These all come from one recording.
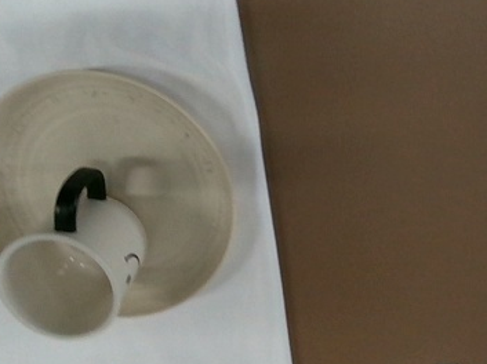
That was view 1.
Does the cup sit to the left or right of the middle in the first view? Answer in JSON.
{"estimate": "left"}
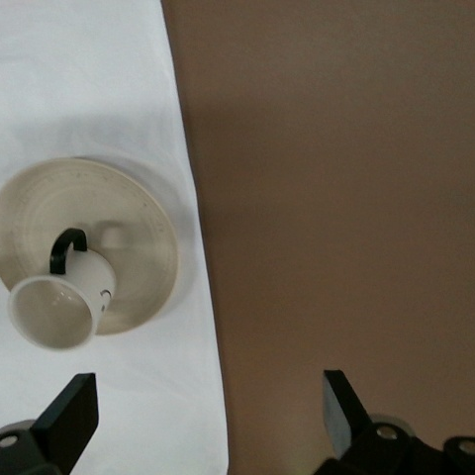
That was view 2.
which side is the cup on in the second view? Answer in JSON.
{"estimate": "left"}
